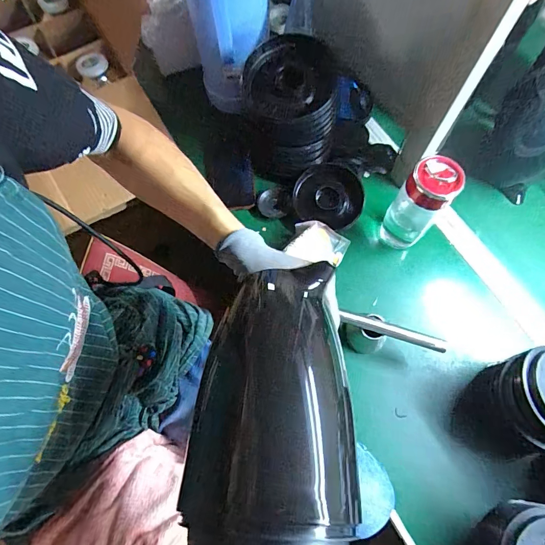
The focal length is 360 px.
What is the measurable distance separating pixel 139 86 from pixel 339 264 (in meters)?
0.504

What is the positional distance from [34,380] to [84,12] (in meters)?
0.768

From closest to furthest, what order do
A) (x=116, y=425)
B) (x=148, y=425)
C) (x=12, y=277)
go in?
(x=12, y=277) < (x=116, y=425) < (x=148, y=425)

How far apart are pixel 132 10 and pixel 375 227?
56.5cm

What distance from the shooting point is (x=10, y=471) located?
0.891ft

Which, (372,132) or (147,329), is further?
(372,132)

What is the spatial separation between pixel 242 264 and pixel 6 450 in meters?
0.233

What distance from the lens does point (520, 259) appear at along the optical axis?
2.389ft

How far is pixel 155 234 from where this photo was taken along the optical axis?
836mm

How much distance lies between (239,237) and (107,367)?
21.1 cm

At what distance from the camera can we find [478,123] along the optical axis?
30.27 inches

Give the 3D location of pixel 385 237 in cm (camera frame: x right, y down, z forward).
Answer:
(20.2, -6.3, 64.4)

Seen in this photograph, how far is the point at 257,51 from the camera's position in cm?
56.0

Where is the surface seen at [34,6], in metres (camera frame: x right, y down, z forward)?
(-0.501, -0.561, 0.758)

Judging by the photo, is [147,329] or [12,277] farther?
[147,329]

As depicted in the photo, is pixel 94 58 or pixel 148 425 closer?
pixel 148 425

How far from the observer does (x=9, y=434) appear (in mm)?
260

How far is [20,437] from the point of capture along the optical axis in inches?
10.68

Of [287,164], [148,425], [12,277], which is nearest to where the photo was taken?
[12,277]

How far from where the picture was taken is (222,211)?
37.3 centimetres

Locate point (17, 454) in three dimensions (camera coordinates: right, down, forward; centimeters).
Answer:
(-19.4, 13.9, 27.4)

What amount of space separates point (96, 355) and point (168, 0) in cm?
57.2

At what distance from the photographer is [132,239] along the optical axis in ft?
2.749
